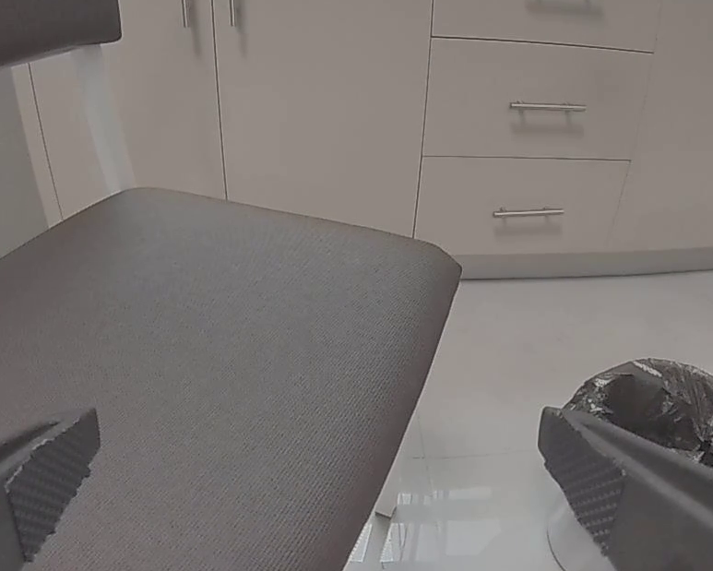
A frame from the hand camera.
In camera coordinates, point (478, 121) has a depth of 0.837 metres.
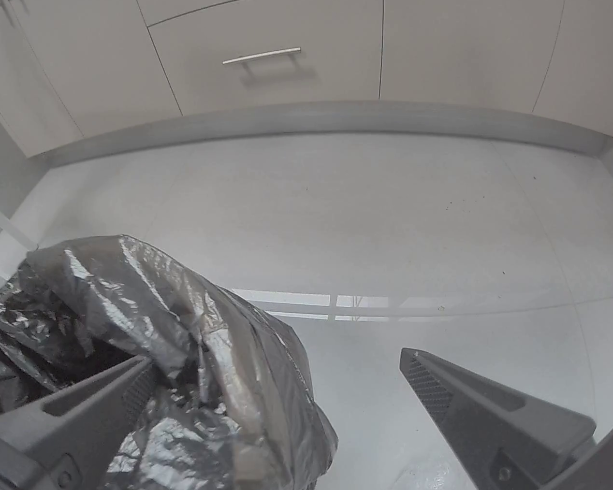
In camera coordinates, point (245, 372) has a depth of 0.087 metres.
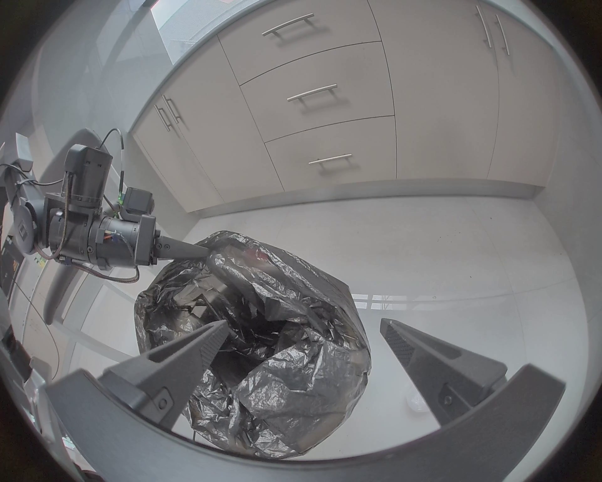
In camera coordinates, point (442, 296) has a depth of 0.320 metres.
